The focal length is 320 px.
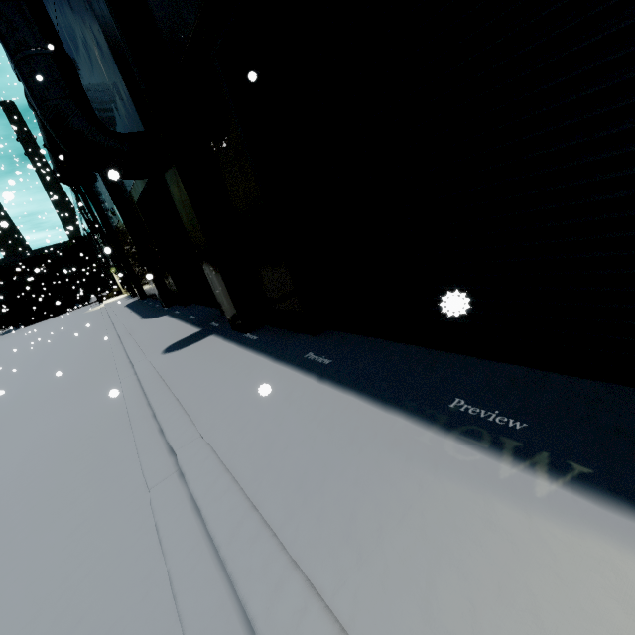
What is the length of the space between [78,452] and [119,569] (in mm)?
3052

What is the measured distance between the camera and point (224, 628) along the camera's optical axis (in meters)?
2.05

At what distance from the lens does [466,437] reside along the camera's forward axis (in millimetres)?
2615

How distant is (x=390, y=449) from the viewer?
108 inches

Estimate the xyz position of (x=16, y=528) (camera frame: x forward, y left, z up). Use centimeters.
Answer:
(380, 360, -252)

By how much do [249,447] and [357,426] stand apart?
1.18 m

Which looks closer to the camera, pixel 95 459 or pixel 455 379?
pixel 455 379

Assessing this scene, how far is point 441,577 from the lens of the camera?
1.78m

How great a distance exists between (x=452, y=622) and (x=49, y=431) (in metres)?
7.66

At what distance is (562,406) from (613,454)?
21.0 inches

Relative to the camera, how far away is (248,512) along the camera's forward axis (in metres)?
2.55

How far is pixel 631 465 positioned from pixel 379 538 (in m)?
1.66

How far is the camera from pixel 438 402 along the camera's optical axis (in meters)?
3.11

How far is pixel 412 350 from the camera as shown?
420 centimetres

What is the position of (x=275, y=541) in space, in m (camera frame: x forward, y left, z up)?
(2.26, 0.30, -1.59)

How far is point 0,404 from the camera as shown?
370 inches

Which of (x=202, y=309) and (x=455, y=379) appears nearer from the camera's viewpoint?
(x=455, y=379)

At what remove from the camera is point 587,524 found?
5.85 ft

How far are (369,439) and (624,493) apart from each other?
1.70 meters

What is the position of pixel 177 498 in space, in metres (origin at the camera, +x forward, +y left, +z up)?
(3.28, 1.45, -1.87)

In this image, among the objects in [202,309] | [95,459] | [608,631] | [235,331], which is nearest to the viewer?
[608,631]

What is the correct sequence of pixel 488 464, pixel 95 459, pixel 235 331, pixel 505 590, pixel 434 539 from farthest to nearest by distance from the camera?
pixel 235 331 → pixel 95 459 → pixel 488 464 → pixel 434 539 → pixel 505 590
